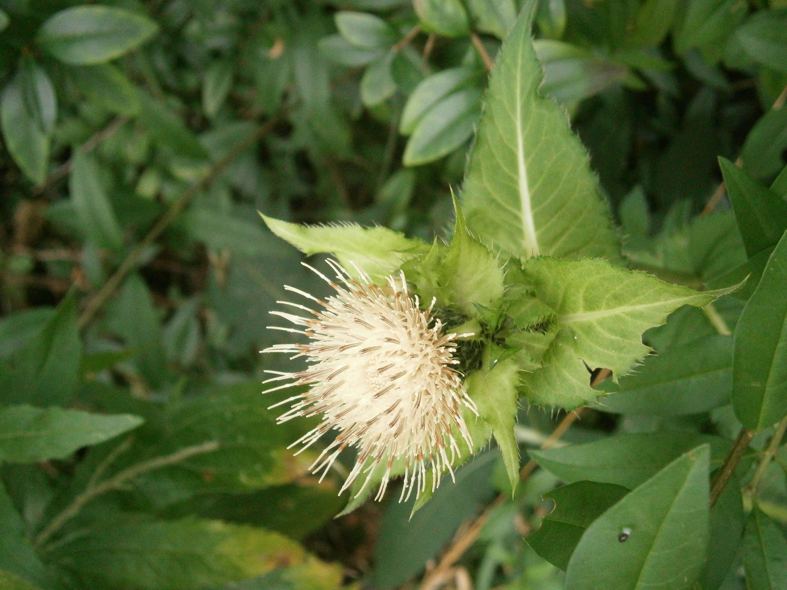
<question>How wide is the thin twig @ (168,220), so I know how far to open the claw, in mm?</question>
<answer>3 mm</answer>
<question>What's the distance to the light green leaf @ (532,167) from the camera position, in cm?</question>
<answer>11.7 cm</answer>
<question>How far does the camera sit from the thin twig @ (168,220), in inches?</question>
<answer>8.5 in</answer>
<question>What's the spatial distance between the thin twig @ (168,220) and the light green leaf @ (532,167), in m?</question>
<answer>0.124 m</answer>
